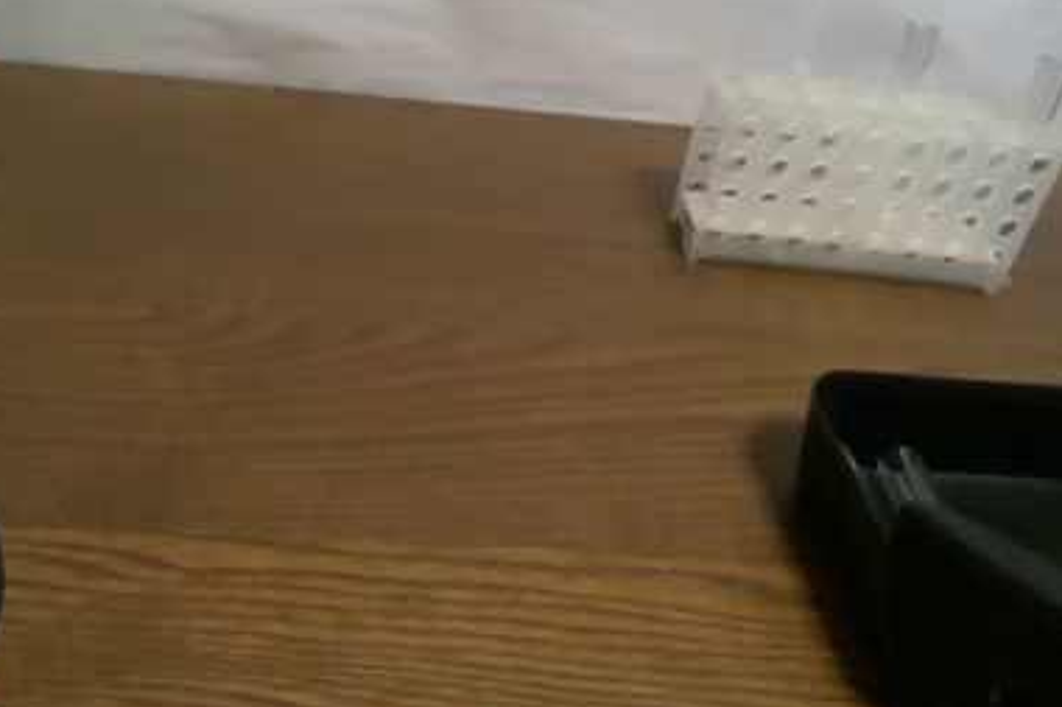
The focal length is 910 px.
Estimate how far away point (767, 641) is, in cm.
29.0
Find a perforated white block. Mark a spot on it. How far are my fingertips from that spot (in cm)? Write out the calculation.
Where the fingertips would meet: at (437, 557), depth ≈ 9.7 cm
Perforated white block: at (848, 177), depth ≈ 46.6 cm
Forward = object depth - fingertip depth = 46.6 - 9.7 = 36.9 cm
Right of the fingertips ≈ 21.3 cm
Down from the fingertips ≈ -6.0 cm
Straight-line distance = √(forward² + right² + down²) = √(36.9² + 21.3² + (-6.0)²) = 43.0 cm
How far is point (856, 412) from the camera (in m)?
0.347
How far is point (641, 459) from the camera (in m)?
0.355
